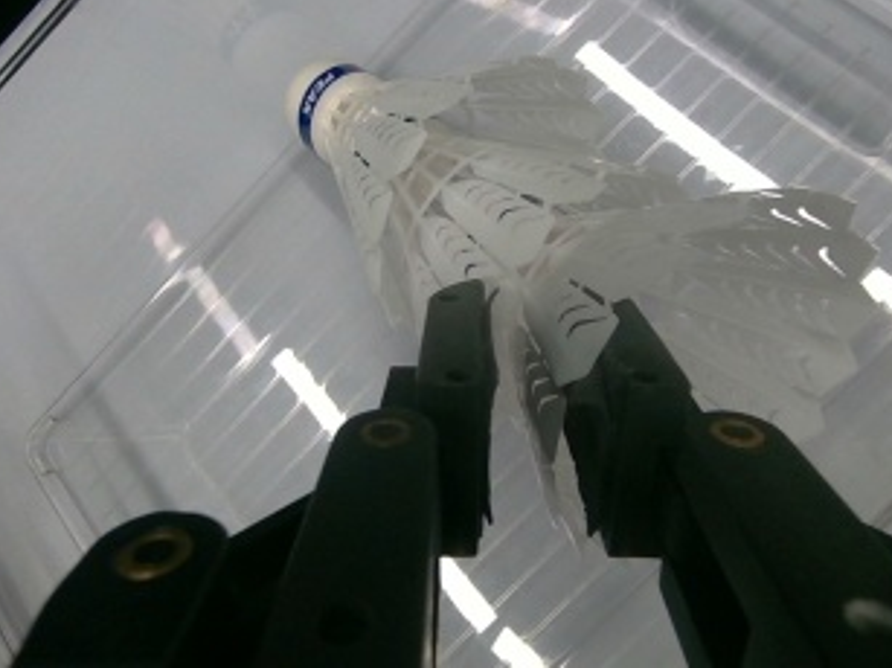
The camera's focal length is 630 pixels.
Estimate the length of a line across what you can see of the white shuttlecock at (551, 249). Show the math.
Actual span: about 13.4 cm
Endpoints: (301, 128), (835, 386)
Span in pixels = sqrt((835 - 301)^2 + (386 - 128)^2) = 593 px
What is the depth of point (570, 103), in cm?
14.2
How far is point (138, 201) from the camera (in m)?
0.203
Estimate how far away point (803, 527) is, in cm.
5.9
